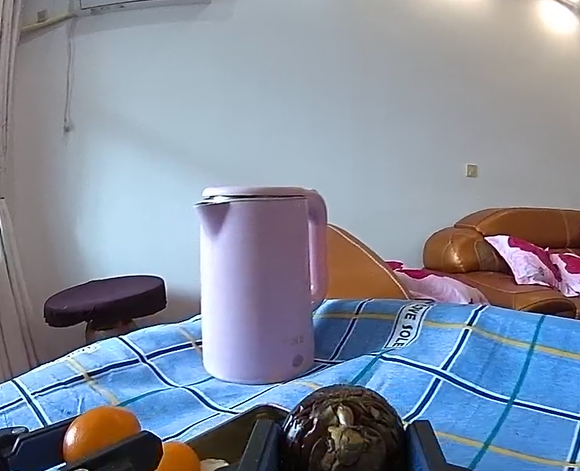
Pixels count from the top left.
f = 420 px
### I want to know how far the spot at 94,27 is from the camera.
1) 206 cm
2) 443 cm
3) 96 cm
1

### Which lies at the greater depth: the spot at 528,23 or the spot at 10,373?
1) the spot at 528,23
2) the spot at 10,373
1

### Is the spot at 285,254 less than 70 cm from the camera?
1) Yes
2) No
1

### Give me the depth of the spot at 356,210.
1) 156 cm
2) 250 cm
3) 400 cm
2

### Distance between the spot at 528,23 and the spot at 574,192 please
1) 145 cm
2) 498 cm
3) 269 cm
1

### Please compute the straight-line distance between the spot at 285,254 and the spot at 356,210.
1) 448 cm
2) 209 cm
3) 959 cm
2

